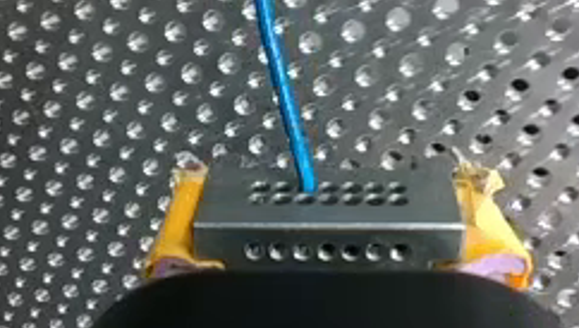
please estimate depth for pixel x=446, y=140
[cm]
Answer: Approx. 30.7 centimeters.
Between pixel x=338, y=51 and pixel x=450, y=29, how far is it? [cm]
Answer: Approx. 4.9 centimeters.
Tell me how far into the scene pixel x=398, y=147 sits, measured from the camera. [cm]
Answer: Approx. 31.6 centimeters.
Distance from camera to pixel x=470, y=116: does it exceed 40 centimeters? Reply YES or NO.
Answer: NO.
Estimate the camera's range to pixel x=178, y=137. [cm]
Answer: Approx. 34.8 centimeters.
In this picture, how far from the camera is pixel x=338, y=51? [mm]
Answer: Approx. 308 millimeters.
